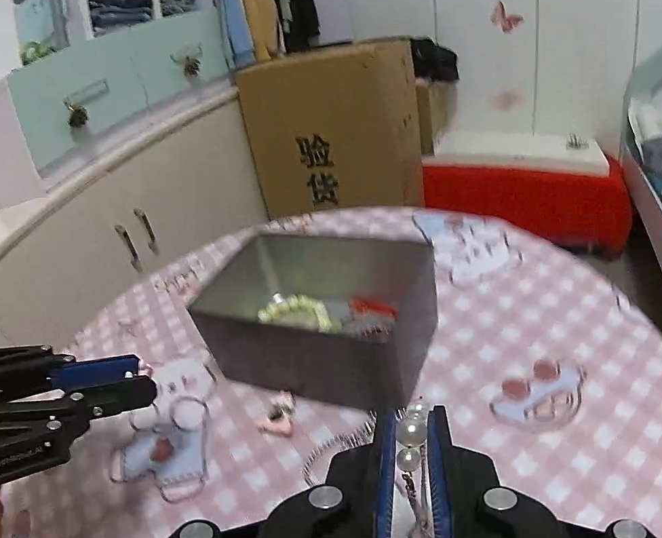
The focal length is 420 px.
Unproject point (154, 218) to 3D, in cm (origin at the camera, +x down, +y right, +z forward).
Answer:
(-12.8, -43.2, 95.8)

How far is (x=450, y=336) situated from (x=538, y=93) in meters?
1.543

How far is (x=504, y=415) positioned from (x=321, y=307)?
165 millimetres

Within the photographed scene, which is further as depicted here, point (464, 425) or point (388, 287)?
point (388, 287)

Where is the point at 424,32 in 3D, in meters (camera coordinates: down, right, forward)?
(-0.958, 0.328, 1.459)

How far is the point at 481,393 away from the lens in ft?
0.779

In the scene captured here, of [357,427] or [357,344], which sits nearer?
[357,344]

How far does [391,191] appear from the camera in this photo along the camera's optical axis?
1.174 meters

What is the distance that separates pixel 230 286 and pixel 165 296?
146mm

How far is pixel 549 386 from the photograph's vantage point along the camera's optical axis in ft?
0.748

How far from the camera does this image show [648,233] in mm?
1024

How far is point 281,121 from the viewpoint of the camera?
3.754 feet

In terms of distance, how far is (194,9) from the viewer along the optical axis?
3.682 feet

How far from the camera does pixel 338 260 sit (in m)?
0.308

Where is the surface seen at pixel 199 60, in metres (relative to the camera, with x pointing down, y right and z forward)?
(-0.631, -0.420, 1.121)

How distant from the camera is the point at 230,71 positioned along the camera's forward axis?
1245 mm

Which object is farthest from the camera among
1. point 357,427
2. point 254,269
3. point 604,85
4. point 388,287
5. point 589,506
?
point 604,85

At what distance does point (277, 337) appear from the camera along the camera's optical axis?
0.235 metres

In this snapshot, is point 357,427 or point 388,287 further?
point 388,287

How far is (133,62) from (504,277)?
1046mm

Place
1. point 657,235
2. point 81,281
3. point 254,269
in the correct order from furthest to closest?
point 657,235 → point 81,281 → point 254,269

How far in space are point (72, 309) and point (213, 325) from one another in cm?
68.2

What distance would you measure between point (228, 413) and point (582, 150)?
152.9 centimetres
